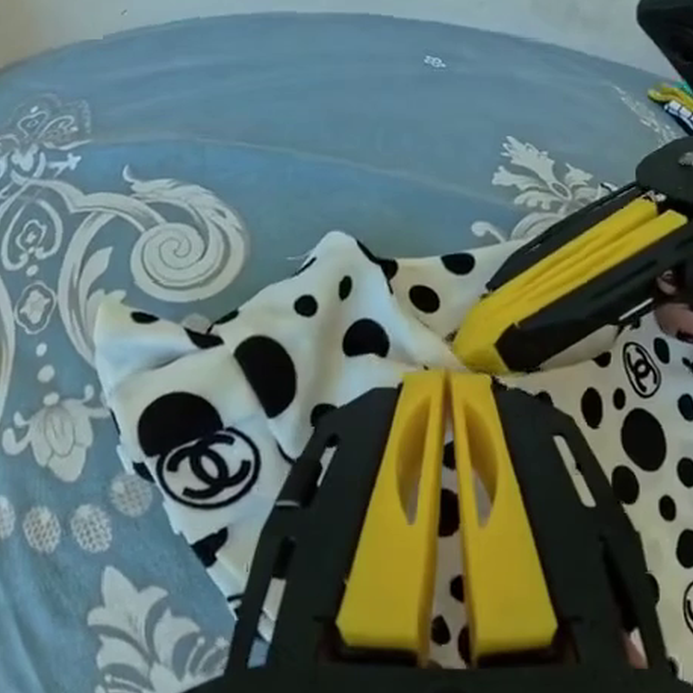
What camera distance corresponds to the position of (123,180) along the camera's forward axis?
30.5 centimetres

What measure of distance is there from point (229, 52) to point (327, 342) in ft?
1.33

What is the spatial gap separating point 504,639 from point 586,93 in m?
0.79

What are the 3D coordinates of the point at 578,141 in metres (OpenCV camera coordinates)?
(0.286, -0.278, 0.464)

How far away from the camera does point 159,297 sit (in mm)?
261

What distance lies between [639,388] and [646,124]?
2.029 feet

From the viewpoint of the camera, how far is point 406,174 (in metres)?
0.35

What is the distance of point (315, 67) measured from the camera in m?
0.42

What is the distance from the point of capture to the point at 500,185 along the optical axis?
1.217 ft

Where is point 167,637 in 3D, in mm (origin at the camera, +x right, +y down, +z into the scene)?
(-94, 134, 168)

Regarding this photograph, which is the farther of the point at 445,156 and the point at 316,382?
the point at 445,156

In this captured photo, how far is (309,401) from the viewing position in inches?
8.64

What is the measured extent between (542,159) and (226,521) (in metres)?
0.46

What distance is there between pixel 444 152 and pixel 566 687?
1.372 feet

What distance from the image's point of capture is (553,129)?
46.0 cm

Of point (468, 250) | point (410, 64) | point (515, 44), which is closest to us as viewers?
point (468, 250)

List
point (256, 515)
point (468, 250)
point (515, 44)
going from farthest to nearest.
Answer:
point (515, 44) → point (468, 250) → point (256, 515)

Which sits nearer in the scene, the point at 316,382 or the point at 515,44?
the point at 316,382

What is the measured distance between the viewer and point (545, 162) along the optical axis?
0.41 m

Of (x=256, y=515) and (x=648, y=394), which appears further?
(x=648, y=394)

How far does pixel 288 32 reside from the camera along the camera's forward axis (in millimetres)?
465

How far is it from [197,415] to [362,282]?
0.12m

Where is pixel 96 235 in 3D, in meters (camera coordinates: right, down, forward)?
(-0.181, -0.080, 0.277)
